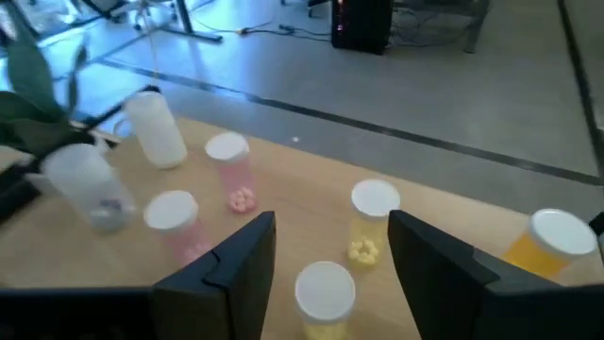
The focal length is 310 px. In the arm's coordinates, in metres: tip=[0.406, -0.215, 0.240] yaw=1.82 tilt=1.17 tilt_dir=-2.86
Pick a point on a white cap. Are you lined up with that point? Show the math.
White cap: at (326, 294)
Where the gripper would land if lowered vertically: (337, 274)
Offset right in the picture ~ -0.005 m
Offset up in the picture ~ -0.009 m
Picture right, in the arm's axes = (cos(yaw), sin(yaw)) = (cos(1.82), sin(1.82)) = (-0.247, 0.969)
Picture up, in the arm's axes = (-sin(yaw), cos(yaw)) = (-0.969, -0.247)
Move = offset right * picture right + offset up * picture up = -0.005 * (-0.247, 0.969) + (-0.009) * (-0.969, -0.247) = (0.010, -0.003) m
Goal = tip + move = (0.406, -0.215) + (0.010, -0.003) = (0.416, -0.218) m
Distance to move = sqrt(0.010**2 + (-0.003)**2) = 0.010 m
Lined up (within 0.02 m)? 0.010 < 0.02, so yes
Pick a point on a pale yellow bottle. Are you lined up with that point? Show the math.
Pale yellow bottle: at (374, 196)
Where the gripper would land if lowered vertically: (337, 274)
Offset right in the picture ~ 0.022 m
Offset up in the picture ~ 0.044 m
Picture right, in the arm's axes = (cos(yaw), sin(yaw)) = (cos(1.82), sin(1.82)) = (-0.247, 0.969)
Picture up, in the arm's axes = (-sin(yaw), cos(yaw)) = (-0.969, -0.247)
Move = offset right * picture right + offset up * picture up = 0.022 * (-0.247, 0.969) + 0.044 * (-0.969, -0.247) = (-0.048, 0.010) m
Goal = tip + move = (0.406, -0.215) + (-0.048, 0.010) = (0.358, -0.205) m
Distance to move = sqrt((-0.048)**2 + 0.010**2) = 0.049 m
Lined up (within 0.02 m)? 0.049 >= 0.02, so no
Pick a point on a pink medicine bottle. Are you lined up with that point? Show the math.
Pink medicine bottle: at (227, 147)
Where the gripper would land if lowered vertically: (337, 274)
Offset right in the picture ~ -0.066 m
Offset up in the picture ~ 0.087 m
Picture right, in the arm's axes = (cos(yaw), sin(yaw)) = (cos(1.82), sin(1.82)) = (-0.247, 0.969)
Picture up, in the arm's axes = (-sin(yaw), cos(yaw)) = (-0.969, -0.247)
Move = offset right * picture right + offset up * picture up = -0.066 * (-0.247, 0.969) + 0.087 * (-0.969, -0.247) = (-0.068, -0.085) m
Goal = tip + move = (0.406, -0.215) + (-0.068, -0.085) = (0.338, -0.300) m
Distance to move = sqrt((-0.068)**2 + (-0.085)**2) = 0.109 m
Lined up (within 0.02 m)? 0.109 >= 0.02, so no
